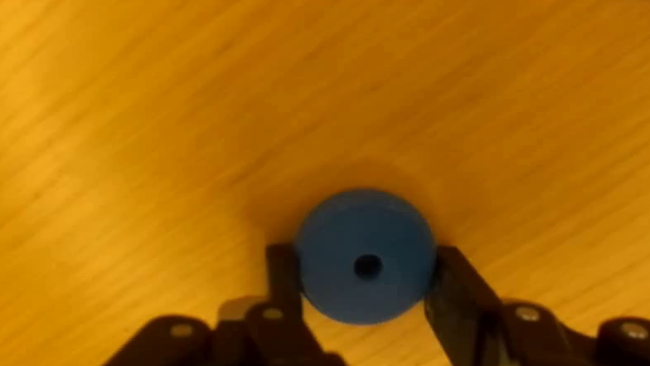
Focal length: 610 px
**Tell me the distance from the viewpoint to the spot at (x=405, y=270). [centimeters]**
16.2 centimeters

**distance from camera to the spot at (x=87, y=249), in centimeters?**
16.4 centimeters

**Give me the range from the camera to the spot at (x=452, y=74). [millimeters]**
159 millimeters

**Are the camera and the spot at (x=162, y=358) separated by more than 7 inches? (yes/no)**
No

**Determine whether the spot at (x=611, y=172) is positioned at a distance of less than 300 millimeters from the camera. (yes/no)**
Yes

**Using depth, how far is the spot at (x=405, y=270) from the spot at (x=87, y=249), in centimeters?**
8.8 centimeters

